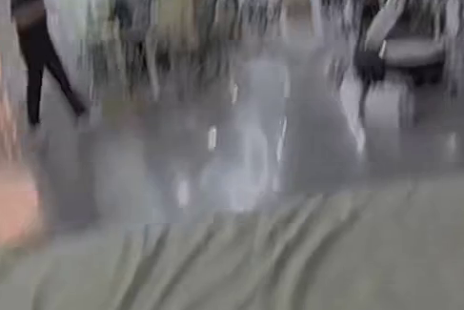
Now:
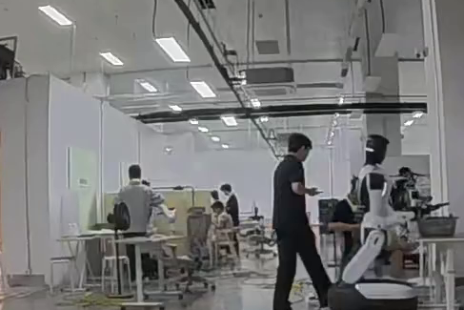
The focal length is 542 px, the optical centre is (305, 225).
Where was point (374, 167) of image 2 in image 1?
out of view
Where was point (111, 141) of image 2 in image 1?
out of view
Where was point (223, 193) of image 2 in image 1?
out of view
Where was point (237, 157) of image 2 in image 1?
out of view
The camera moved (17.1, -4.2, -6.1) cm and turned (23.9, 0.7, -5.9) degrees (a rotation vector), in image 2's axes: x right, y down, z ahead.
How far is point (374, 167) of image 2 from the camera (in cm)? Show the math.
Match in image 1: out of view, so can't triangulate
Depth ≈ 432.5 cm
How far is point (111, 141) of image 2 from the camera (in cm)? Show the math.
Match in image 1: out of view, so can't triangulate
Depth ≈ 786.8 cm
